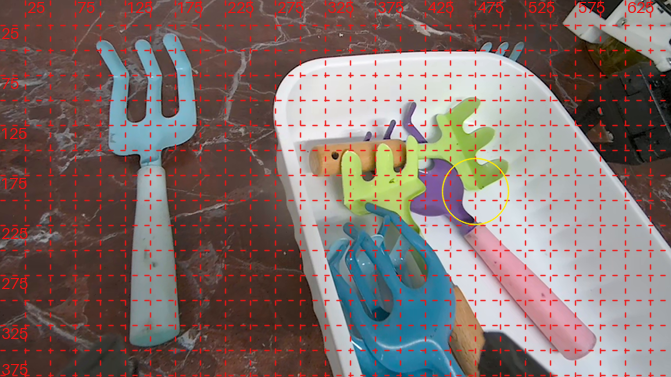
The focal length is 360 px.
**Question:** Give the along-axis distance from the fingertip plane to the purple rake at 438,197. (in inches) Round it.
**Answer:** 7

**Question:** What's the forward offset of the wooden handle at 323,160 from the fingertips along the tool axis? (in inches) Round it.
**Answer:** 7

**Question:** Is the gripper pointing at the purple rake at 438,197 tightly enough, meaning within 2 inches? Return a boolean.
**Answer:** False

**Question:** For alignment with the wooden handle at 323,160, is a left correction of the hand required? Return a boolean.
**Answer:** False

